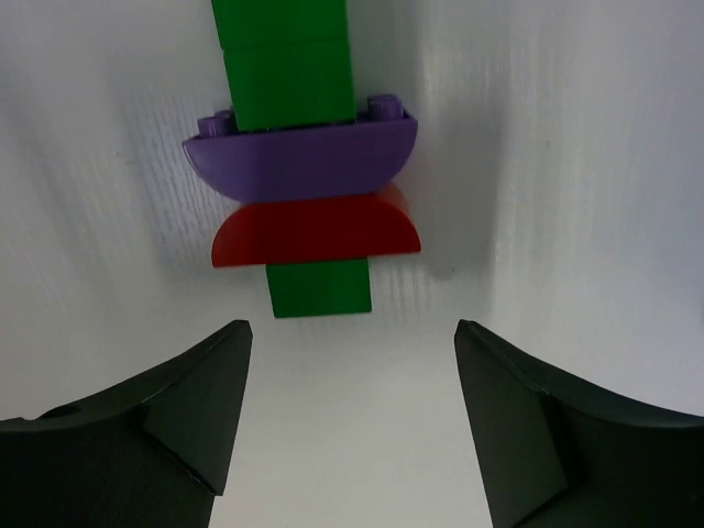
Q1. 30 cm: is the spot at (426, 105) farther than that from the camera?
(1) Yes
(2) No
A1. 2

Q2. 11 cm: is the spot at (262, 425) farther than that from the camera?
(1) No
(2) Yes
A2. 2

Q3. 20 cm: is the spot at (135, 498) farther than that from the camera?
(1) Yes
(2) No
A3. 2

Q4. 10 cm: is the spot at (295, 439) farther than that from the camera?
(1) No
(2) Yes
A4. 2

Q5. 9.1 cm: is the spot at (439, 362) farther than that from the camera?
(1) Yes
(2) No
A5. 1

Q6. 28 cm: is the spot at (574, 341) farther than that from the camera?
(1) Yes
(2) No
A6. 2

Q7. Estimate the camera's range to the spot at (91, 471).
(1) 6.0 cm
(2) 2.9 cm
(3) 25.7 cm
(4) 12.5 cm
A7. 1

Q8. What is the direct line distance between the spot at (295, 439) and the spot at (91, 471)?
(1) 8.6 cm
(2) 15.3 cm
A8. 2

